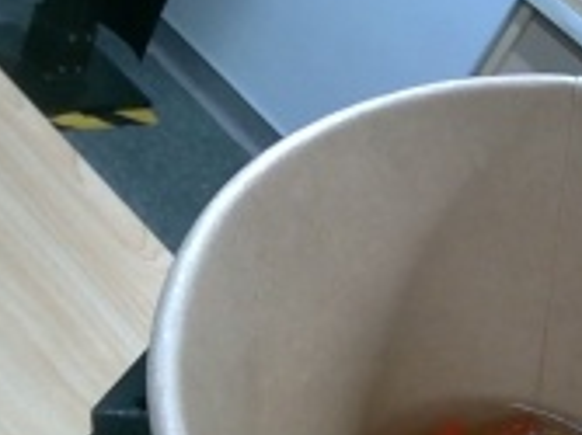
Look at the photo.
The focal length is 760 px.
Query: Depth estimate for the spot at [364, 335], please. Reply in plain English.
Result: 10.4 centimeters from the camera.
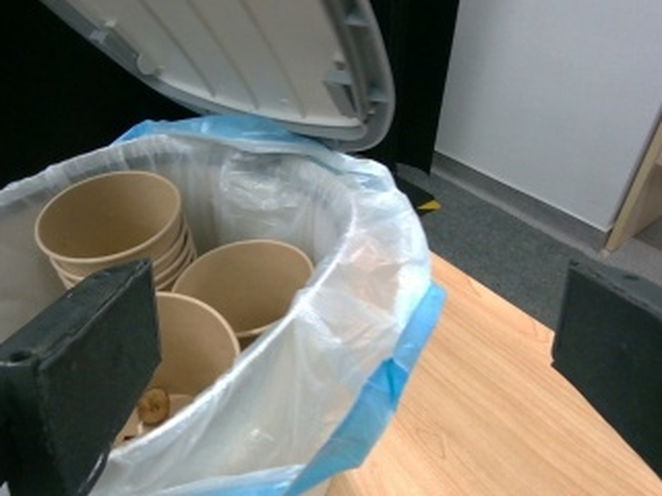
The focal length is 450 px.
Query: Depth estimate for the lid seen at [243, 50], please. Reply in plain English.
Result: 20.5 centimeters from the camera.
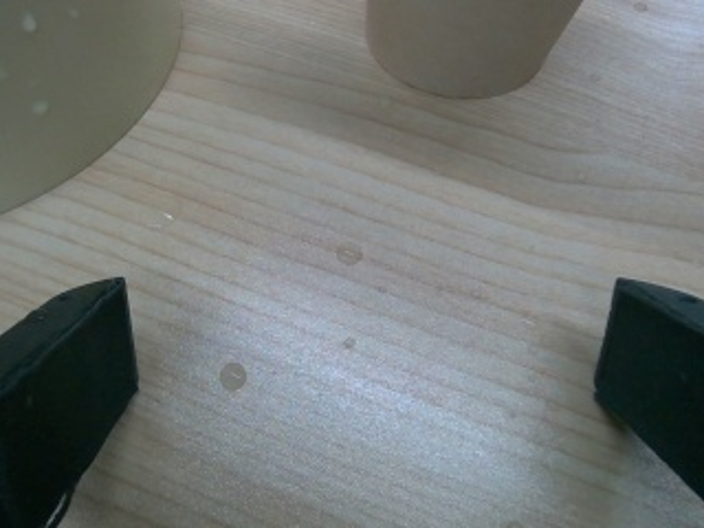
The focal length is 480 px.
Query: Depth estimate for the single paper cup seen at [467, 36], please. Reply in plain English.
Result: 11.5 centimeters from the camera.
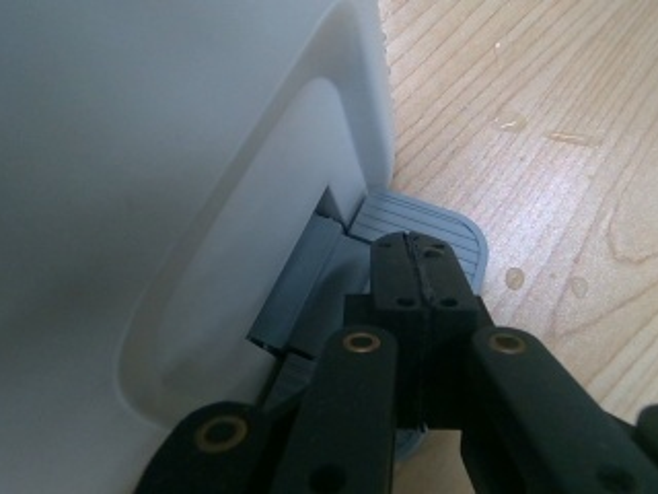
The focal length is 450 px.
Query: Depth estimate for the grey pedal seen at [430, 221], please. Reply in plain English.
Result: 11.8 centimeters from the camera.
